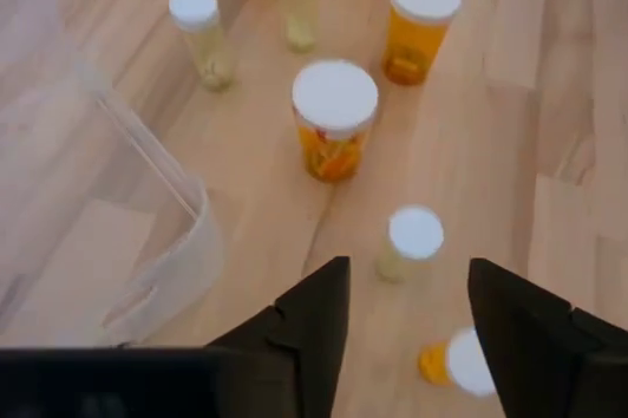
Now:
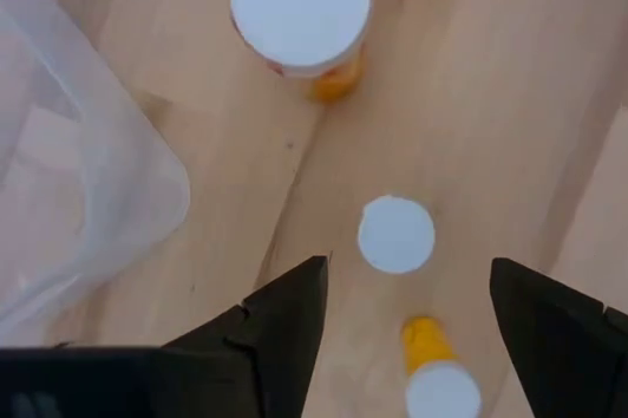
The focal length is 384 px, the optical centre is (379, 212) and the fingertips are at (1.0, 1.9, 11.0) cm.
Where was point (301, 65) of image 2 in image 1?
[338, 129]
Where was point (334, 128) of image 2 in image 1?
[342, 201]
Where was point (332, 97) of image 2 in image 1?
[339, 179]
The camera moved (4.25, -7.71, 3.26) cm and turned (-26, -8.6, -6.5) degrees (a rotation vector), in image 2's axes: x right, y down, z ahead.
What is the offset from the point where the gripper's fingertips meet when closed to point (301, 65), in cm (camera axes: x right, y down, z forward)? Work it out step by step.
In image 1: (338, 129)
Lens distortion: small
Corrected for the turn = (338, 129) rotated by (26, 8.6, 6.5) degrees = (418, -91)
Parallax in y = -91 - 65 = -156 px
Pixels from centre = -91 - 212 = -303 px
Depth = (focal length × move down - pixels from centre × move ahead) / parallax = (384 × (-7.71) - (-303) × 3.26) / (-156) = (-2960.64 - (-987.78)) / (-156) = -1972.86 / (-156) = 12.6 cm
Right of the camera = (x - centre x) × depth / focal length = (301 - 379) × 12.6 / 384 = -2.6 cm
Down from the camera = (y - centre y) × depth / focal length = (65 - 212) × 12.6 / 384 = -4.8 cm
Offset = (right, down, depth) - fingertips = (-2.6, -4.8, 12.6) - (1.0, 1.9, 11.0) = (-3.6, -6.7, 1.6) cm
Between the fingers? no
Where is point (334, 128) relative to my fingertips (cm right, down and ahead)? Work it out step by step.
In image 1: (342, 201)
Lens distortion: small
Corrected for the turn = (342, 201) rotated by (26, 8.6, 6.5) degrees = (412, 10)
Parallax in y = 10 - 128 = -118 px
Pixels from centre = 10 - 212 = -202 px
Depth = (focal length × move down - pixels from centre × move ahead) / parallax = (384 × (-7.71) - (-202) × 3.26) / (-118) = (-2960.64 - (-658.52)) / (-118) = -2302.12 / (-118) = 19.5 cm
Right of the camera = (x - centre x) × depth / focal length = (334 - 379) × 19.5 / 384 = -2.3 cm
Down from the camera = (y - centre y) × depth / focal length = (128 - 212) × 19.5 / 384 = -4.3 cm
Offset = (right, down, depth) - fingertips = (-2.3, -4.3, 19.5) - (1.0, 1.9, 11.0) = (-3.3, -6.2, 8.5) cm
Between the fingers? no
